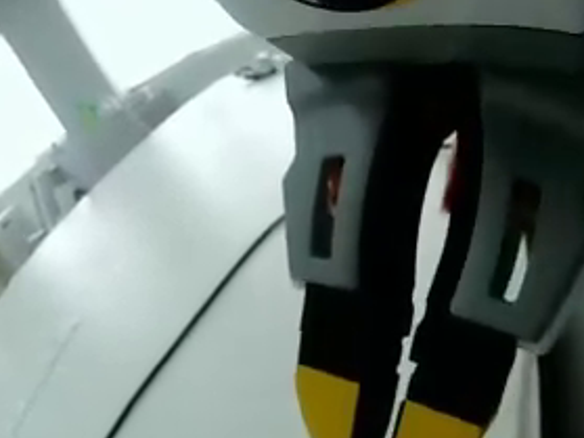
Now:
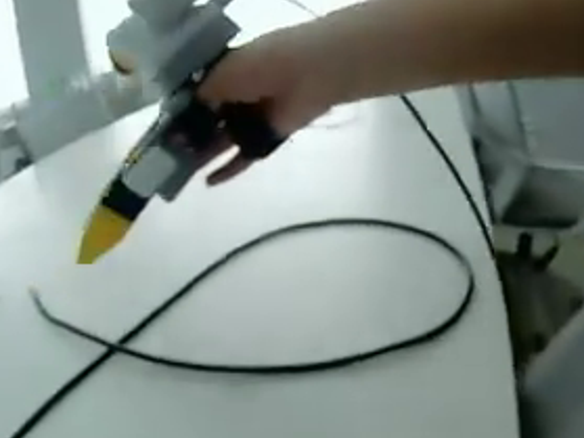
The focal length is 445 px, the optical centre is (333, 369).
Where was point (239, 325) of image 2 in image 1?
[282, 289]
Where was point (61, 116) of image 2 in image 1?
[100, 141]
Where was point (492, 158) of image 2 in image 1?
hidden
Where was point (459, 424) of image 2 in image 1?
hidden
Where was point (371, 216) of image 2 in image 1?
hidden
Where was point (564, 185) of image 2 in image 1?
out of view
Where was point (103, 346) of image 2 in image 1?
[173, 337]
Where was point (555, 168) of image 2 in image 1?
out of view
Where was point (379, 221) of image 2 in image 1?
hidden
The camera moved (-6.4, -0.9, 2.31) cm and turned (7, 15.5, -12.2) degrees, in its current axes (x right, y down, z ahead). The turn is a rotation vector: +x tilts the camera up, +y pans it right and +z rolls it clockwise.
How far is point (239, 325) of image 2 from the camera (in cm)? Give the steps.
Same point in image 1: (282, 289)
Lens distortion: small
Corrected for the turn = (282, 289) rotated by (-7, -15.5, 12.2) degrees = (169, 318)
Shift in x = 169 - 239 = -70 px
Pixels from centre = 169 - 333 = -164 px
Depth = (focal length × move right - pixels from centre × move ahead) / shift = (445 × (-6.4) - (-164) × 2.31) / (-70) = (-2848 - (-378.84)) / (-70) = -2469.16 / (-70) = 35.3 cm
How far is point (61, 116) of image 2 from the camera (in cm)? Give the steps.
Same point in image 1: (100, 141)
Lens distortion: too large to triangulate
Depth ≈ 111.1 cm
